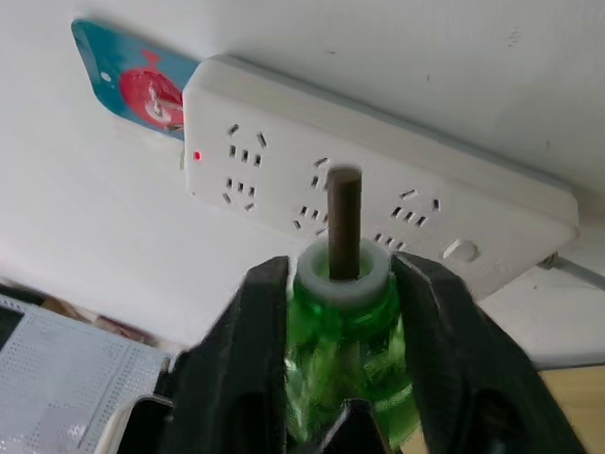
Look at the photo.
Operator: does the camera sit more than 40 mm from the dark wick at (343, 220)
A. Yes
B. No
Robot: A
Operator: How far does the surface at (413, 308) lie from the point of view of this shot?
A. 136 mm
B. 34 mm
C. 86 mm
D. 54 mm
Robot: C
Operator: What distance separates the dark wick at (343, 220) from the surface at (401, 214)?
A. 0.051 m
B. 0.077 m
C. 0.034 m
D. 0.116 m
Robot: D
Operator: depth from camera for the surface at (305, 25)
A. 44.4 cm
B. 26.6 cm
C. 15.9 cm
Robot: C
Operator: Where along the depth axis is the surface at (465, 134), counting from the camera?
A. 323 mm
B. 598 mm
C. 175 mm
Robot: C
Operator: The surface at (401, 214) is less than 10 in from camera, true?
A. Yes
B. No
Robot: A
